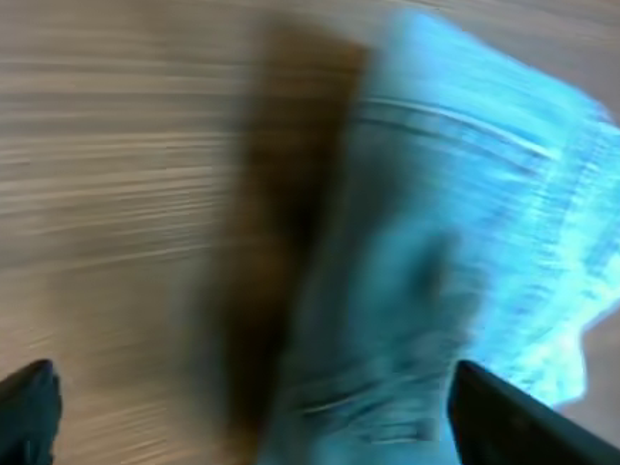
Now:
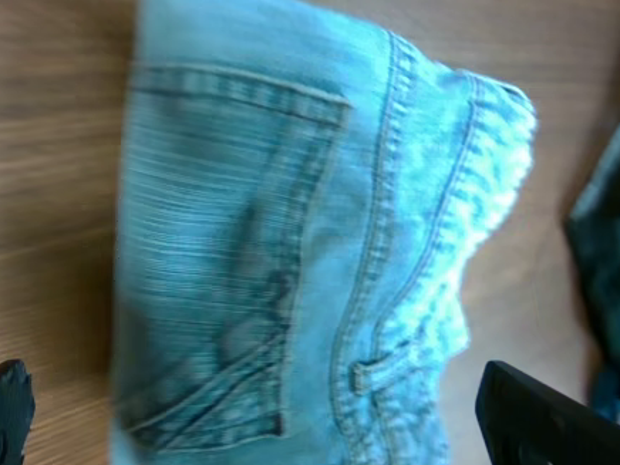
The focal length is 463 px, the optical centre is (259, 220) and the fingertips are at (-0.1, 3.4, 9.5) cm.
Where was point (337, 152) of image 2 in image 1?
[525, 196]
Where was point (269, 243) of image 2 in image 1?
[457, 268]
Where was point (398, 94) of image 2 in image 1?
[578, 149]
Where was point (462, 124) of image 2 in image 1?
out of view
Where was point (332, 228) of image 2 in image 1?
[506, 262]
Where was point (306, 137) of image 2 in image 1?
[506, 179]
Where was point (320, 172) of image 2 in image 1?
[509, 211]
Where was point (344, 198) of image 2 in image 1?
[521, 237]
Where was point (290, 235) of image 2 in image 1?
[475, 263]
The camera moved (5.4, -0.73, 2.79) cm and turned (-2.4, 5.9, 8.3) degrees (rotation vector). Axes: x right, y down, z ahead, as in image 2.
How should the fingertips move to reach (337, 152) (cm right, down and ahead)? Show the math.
Match in image 1: (525, 196)
Lens distortion: small
With the camera's turn undone = (525, 196) rotated by (2.4, -5.9, -8.3) degrees = (459, 145)
Parallax in x = 459 - 337 = 122 px
Pixels from centre = 459 - 259 = 200 px
Depth = (focal length * move right - pixels from centre * move ahead) / parallax = (463 * 5.4 - 200 * 2.79) / 122 = (2500.2 - 558) / 122 = 1942.2 / 122 = 15.9 cm
Right of the camera = (x - centre x) * depth / focal length = (337 - 259) * 15.9 / 463 = 2.7 cm
Down from the camera = (y - centre y) * depth / focal length = (152 - 220) * 15.9 / 463 = -2.3 cm
Offset = (right, down, depth) - fingertips = (2.7, -2.3, 15.9) - (-0.1, 3.4, 9.5) = (2.8, -5.7, 6.4) cm
Would closing now pinch that exact spot? no
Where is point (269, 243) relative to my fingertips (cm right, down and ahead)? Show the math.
Match in image 1: (457, 268)
Lens distortion: small
With the camera's turn undone = (457, 268) rotated by (2.4, -5.9, -8.3) degrees = (406, 223)
Parallax in x = 406 - 269 = 137 px
Pixels from centre = 406 - 259 = 147 px
Depth = (focal length * move right - pixels from centre * move ahead) / parallax = (463 * 5.4 - 147 * 2.79) / 137 = (2500.2 - 410.13) / 137 = 2090.07 / 137 = 15.3 cm
Right of the camera = (x - centre x) * depth / focal length = (269 - 259) * 15.3 / 463 = 0.3 cm
Down from the camera = (y - centre y) * depth / focal length = (243 - 220) * 15.3 / 463 = 0.8 cm
Offset = (right, down, depth) - fingertips = (0.3, 0.8, 15.3) - (-0.1, 3.4, 9.5) = (0.4, -2.6, 5.8) cm
Would closing now pinch that exact spot? no
